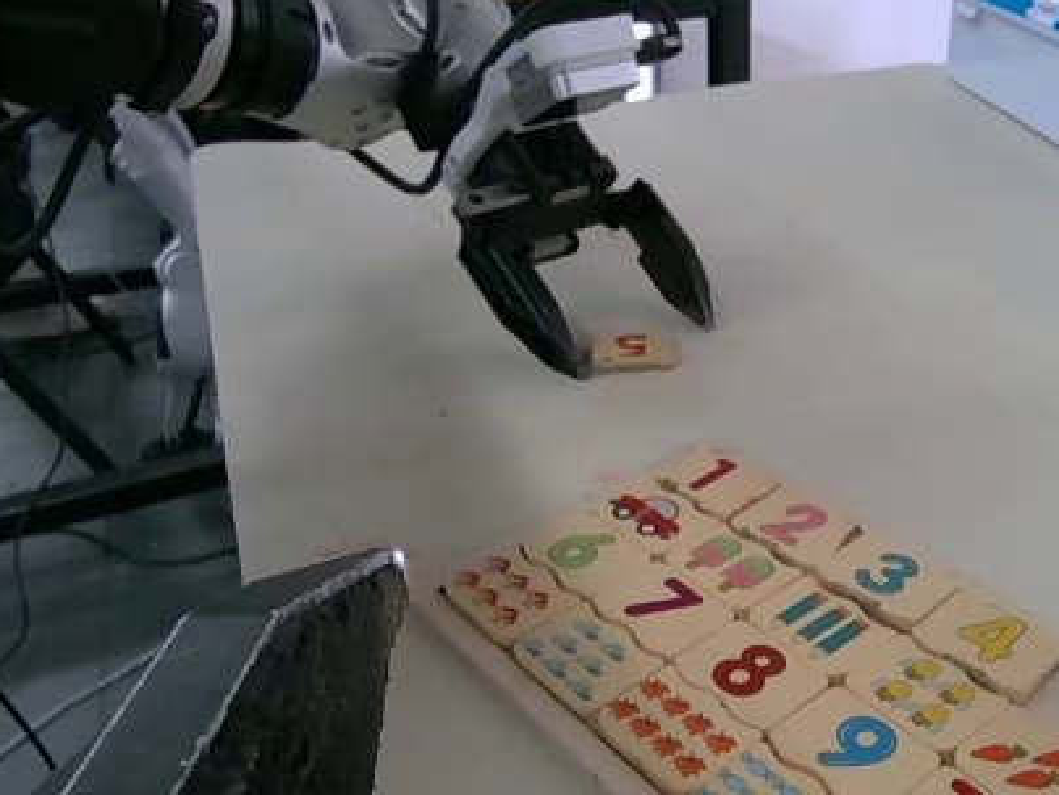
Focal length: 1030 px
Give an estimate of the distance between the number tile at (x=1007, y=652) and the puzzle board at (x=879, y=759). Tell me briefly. The estimated distance from the puzzle board at (x=879, y=759) to the number tile at (x=1007, y=652) is 5.4cm.
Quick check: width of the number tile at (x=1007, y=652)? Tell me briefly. To fit around the number tile at (x=1007, y=652), the fingers should spread 3.5cm.
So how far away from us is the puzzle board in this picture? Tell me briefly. Looking through the camera, the puzzle board is about 24.9cm away.
